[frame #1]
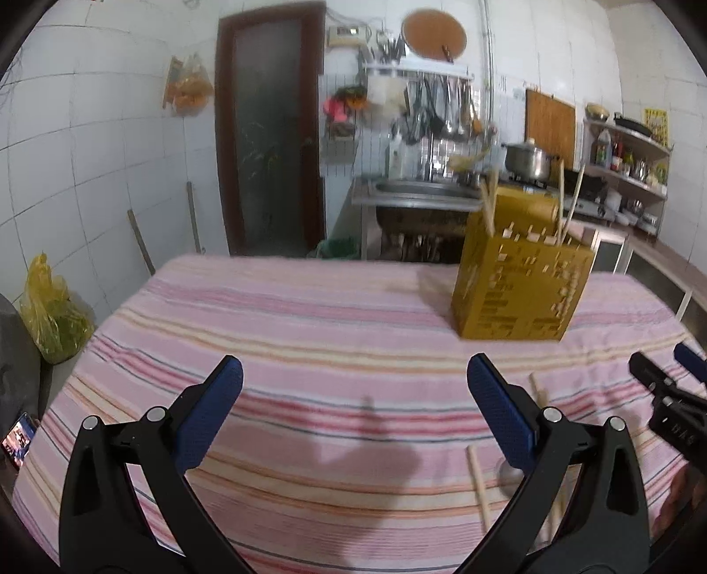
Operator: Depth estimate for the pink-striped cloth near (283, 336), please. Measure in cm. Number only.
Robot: 29.2
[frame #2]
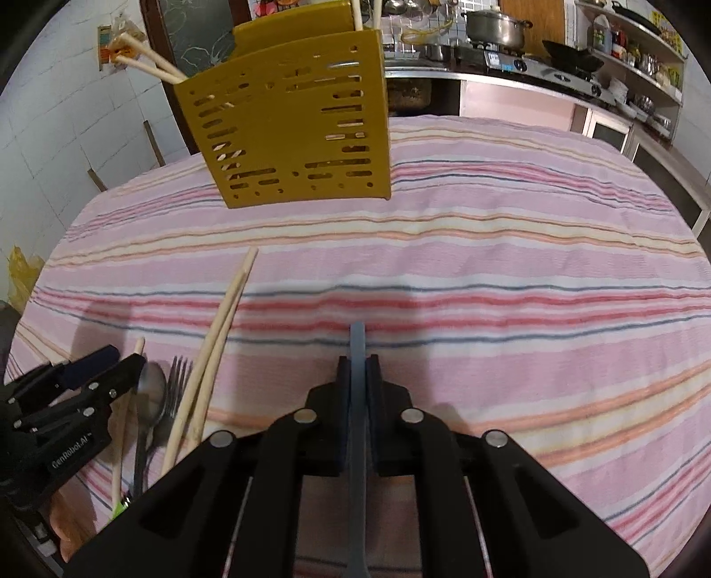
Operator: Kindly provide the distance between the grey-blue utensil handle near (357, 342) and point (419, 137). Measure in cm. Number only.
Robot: 23.4
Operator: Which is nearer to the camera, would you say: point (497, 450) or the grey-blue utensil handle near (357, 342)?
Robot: point (497, 450)
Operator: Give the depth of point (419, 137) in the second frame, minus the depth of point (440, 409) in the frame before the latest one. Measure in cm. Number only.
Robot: 4.1
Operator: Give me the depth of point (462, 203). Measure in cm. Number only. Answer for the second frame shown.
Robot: 18.3
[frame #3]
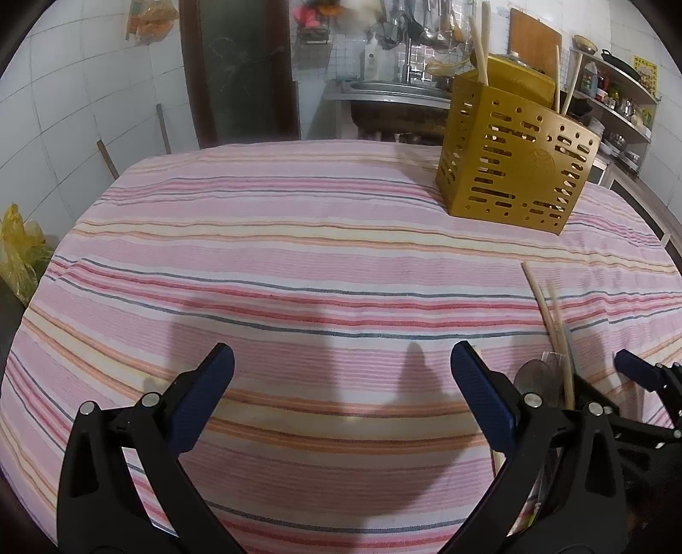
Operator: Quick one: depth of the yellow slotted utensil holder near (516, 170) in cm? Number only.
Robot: 18.8
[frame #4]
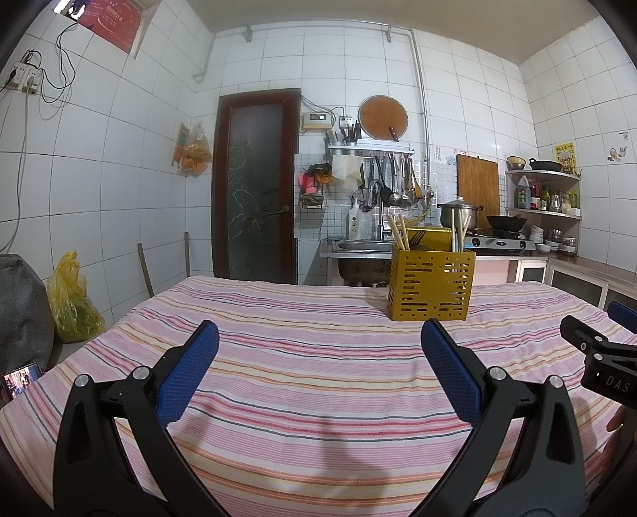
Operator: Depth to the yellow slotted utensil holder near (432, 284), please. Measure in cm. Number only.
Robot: 39.9
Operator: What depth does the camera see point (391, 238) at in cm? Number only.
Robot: 161.1
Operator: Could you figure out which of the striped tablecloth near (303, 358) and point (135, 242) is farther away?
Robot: point (135, 242)
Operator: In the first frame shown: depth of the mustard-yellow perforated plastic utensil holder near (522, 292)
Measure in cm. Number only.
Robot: 25.5
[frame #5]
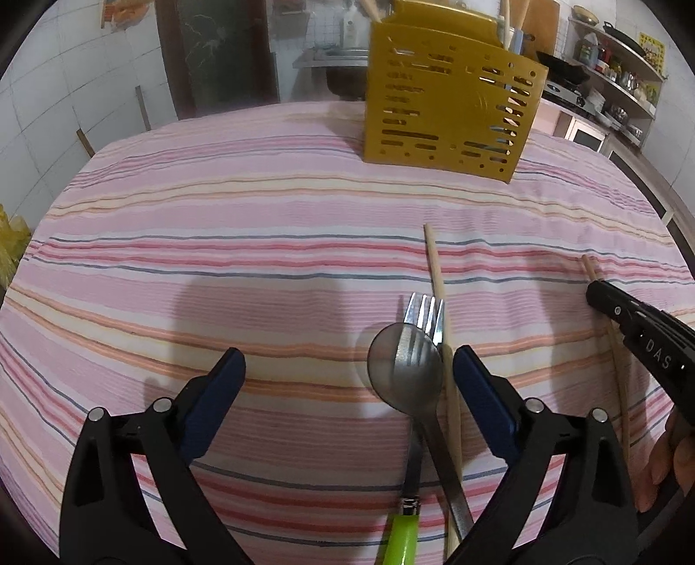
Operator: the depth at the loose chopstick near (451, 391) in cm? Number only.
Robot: 11.2
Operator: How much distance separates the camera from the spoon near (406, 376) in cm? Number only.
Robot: 11.2
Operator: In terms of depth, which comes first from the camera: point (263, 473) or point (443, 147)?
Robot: point (263, 473)
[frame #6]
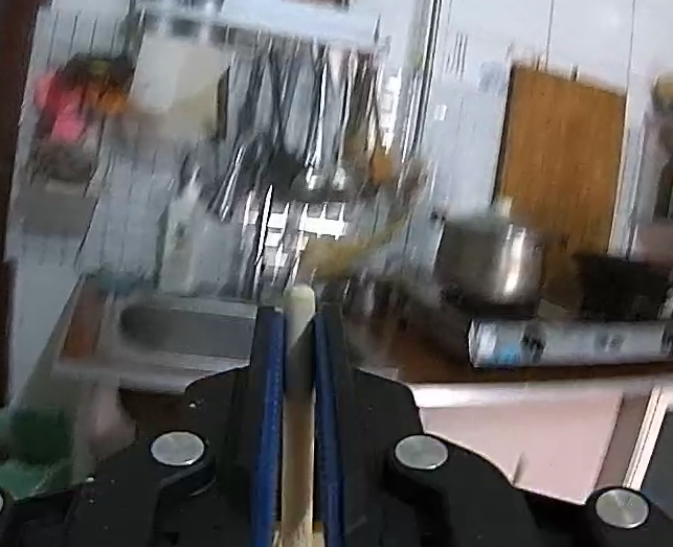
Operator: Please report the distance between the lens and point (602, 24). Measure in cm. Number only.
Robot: 174.2
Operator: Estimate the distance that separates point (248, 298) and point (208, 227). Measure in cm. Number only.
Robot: 18.8
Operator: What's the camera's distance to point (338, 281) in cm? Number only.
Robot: 157.9
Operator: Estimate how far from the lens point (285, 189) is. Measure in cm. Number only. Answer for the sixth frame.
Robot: 141.1
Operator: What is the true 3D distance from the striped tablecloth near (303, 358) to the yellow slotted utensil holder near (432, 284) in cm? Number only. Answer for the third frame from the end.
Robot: 25.6
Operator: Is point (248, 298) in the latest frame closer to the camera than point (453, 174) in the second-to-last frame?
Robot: No.
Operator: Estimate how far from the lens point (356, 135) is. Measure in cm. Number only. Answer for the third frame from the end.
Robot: 155.8
